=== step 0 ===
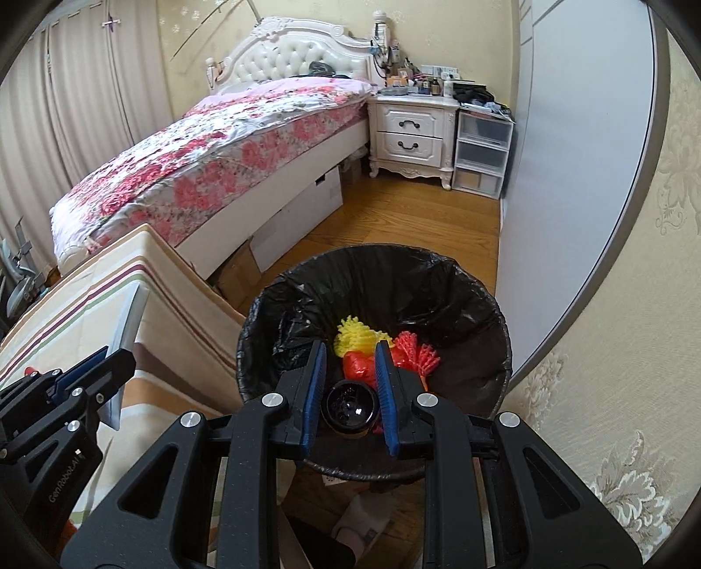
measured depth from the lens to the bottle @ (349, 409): 10.6 centimeters
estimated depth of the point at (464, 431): 6.2 centimeters
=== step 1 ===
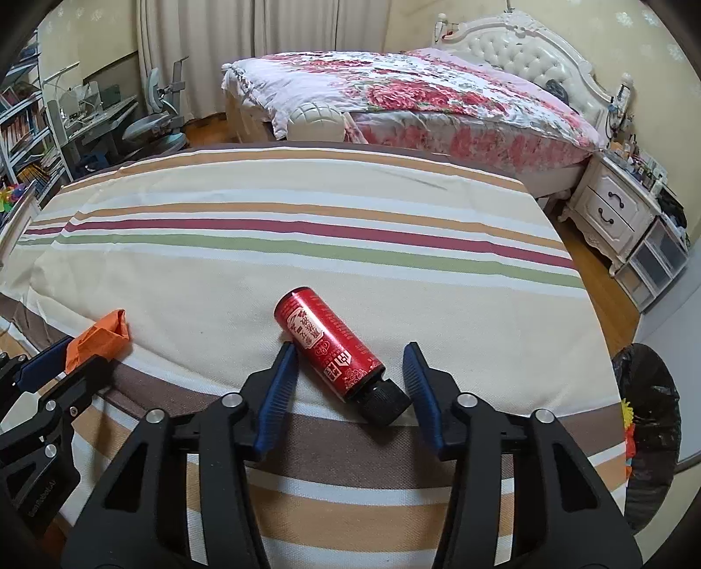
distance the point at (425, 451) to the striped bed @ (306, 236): 14.4 centimeters
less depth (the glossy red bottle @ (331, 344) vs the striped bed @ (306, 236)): the glossy red bottle
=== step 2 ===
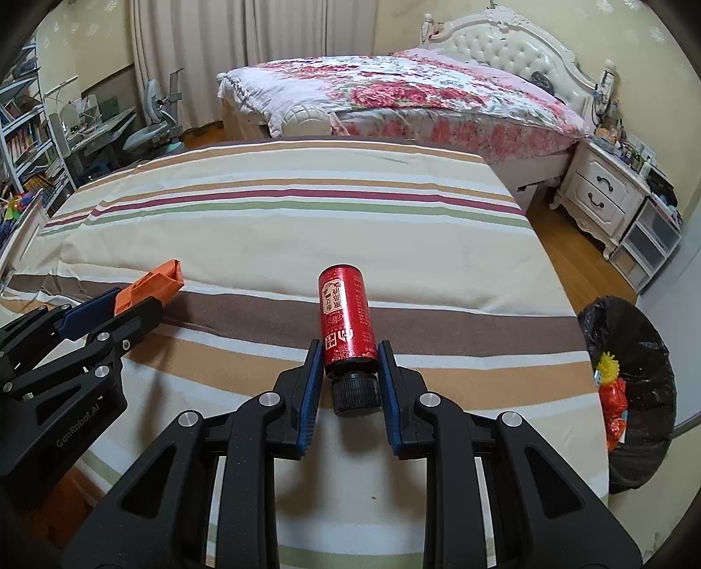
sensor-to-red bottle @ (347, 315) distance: 11.8 centimeters
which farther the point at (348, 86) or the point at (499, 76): the point at (499, 76)
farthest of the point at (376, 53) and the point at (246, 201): the point at (376, 53)
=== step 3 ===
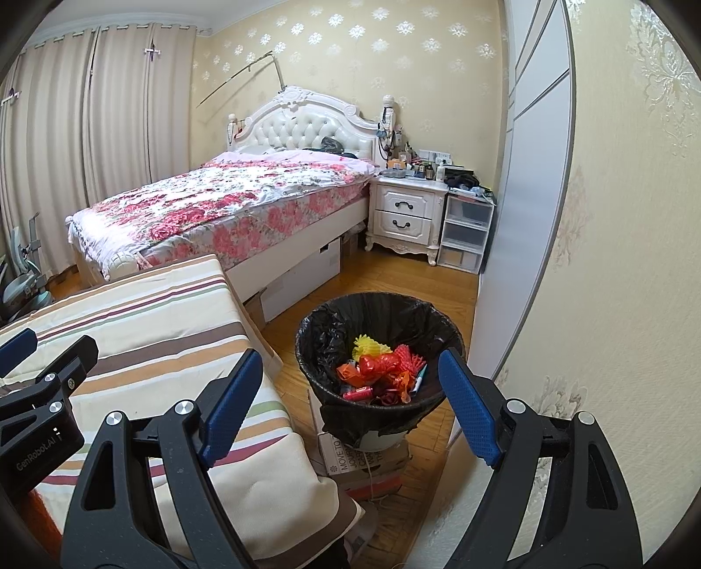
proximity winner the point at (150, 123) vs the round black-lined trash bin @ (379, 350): the round black-lined trash bin @ (379, 350)
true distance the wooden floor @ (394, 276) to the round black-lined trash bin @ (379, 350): 128.3 centimeters
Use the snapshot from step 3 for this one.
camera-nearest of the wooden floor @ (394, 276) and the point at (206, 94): the wooden floor @ (394, 276)
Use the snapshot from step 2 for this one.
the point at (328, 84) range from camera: 51.3 centimeters
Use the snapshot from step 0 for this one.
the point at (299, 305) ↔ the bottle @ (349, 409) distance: 21.5 centimeters
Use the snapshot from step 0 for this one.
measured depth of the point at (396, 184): 162.3 centimeters
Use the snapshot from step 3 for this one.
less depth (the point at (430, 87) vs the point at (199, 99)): the point at (430, 87)
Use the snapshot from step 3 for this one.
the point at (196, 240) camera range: 74.6 centimeters
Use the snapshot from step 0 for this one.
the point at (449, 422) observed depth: 6.7 centimeters
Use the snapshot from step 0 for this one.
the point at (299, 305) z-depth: 31.1 centimeters
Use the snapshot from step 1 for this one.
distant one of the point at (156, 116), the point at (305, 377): the point at (156, 116)
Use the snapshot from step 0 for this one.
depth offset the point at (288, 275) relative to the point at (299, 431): 24.2 centimeters
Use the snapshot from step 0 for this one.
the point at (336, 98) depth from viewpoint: 111.1 centimeters
